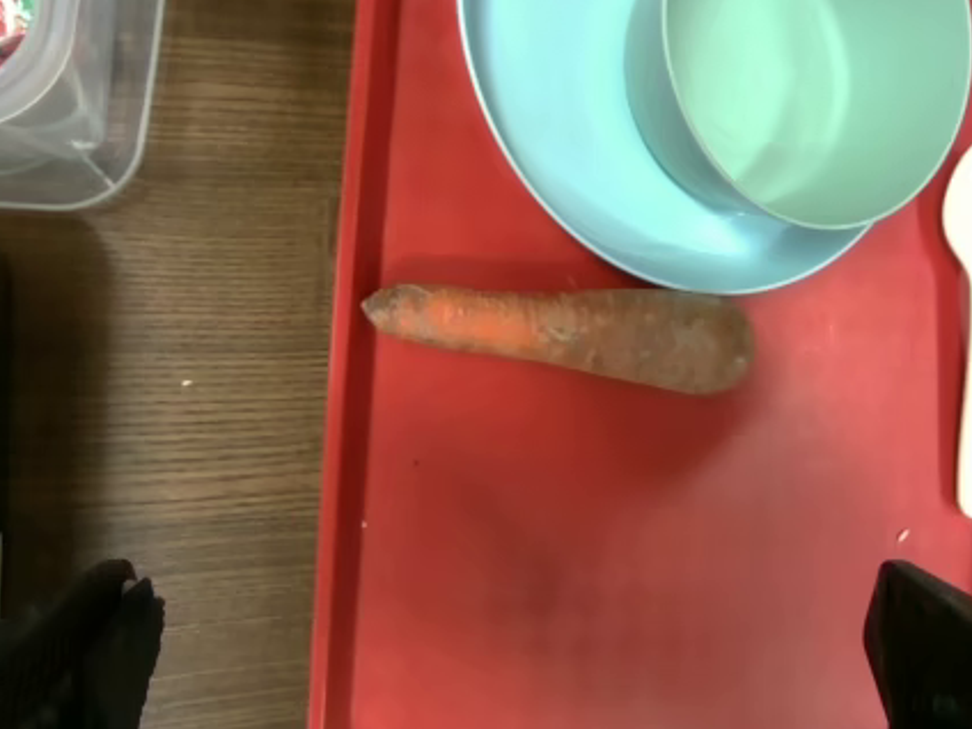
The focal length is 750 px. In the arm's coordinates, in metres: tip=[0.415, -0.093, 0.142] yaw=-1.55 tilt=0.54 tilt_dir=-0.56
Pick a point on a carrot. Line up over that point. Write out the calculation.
Carrot: pixel (558, 340)
Where the gripper would land: (361, 434)
Offset right in the picture ≈ 0.059 m
Offset up in the picture ≈ 0.031 m
Picture right, in the arm's axes = (cos(yaw), sin(yaw)) = (cos(-1.55), sin(-1.55)) = (0.021, -1.000)
Picture up, in the arm's axes = (-sin(yaw), cos(yaw)) = (1.000, 0.021)
Move = offset right * picture right + offset up * picture up = 0.059 * (0.021, -1.000) + 0.031 * (1.000, 0.021) = (0.032, -0.058) m
Target = tip + move = (0.415, -0.093) + (0.032, -0.058) = (0.447, -0.151) m
Length of the move = sqrt(0.032^2 + (-0.058)^2) = 0.066 m
Lined up before the move (within 0.02 m)? 0.066 >= 0.02, so no
